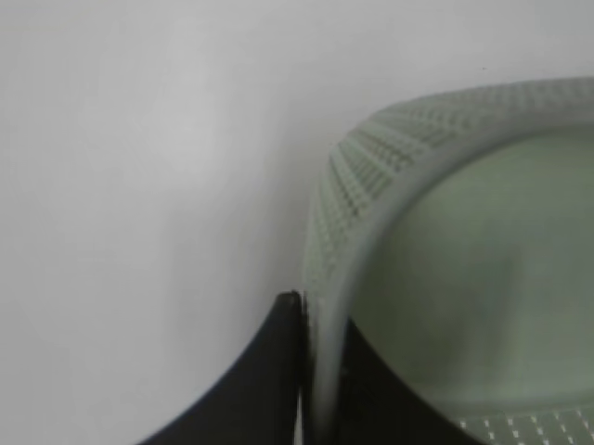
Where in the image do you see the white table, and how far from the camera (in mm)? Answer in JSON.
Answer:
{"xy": [139, 185], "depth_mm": 198}

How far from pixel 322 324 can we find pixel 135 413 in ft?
0.528

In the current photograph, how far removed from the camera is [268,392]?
2.98 inches

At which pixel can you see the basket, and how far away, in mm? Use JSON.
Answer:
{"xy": [446, 278], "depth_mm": 168}

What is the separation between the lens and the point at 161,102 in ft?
0.628

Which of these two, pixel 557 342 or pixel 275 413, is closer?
pixel 275 413

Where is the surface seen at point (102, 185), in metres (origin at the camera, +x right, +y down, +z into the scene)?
(-0.085, -0.010, 0.197)

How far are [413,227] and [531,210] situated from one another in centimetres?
4.4

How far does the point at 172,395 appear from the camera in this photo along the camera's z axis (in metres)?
0.217

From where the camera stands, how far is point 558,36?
198mm

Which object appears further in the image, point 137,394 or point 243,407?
point 137,394

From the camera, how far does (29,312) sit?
0.205m

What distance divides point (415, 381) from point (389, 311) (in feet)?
0.106

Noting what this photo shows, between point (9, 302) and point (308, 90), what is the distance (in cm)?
16.1

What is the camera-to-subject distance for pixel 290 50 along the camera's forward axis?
0.190m

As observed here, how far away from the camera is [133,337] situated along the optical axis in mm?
213

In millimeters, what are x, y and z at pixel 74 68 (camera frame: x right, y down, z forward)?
(-91, -57, 186)

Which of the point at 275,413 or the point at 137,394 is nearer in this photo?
the point at 275,413

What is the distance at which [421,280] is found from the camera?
0.167 metres
